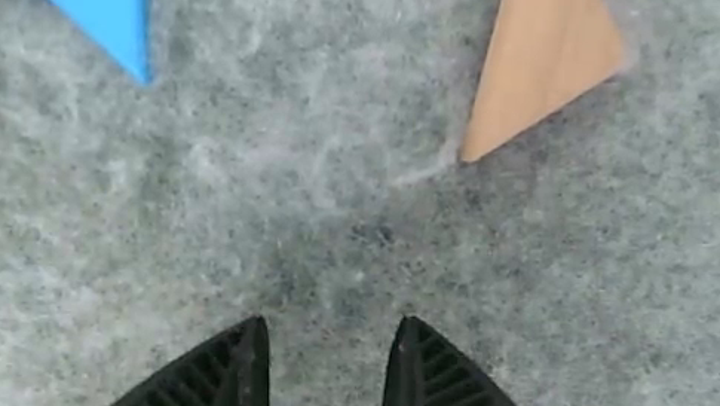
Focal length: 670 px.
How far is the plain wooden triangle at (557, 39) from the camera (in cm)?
12.0
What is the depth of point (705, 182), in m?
0.14
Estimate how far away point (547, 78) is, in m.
0.12
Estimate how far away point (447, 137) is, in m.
0.13
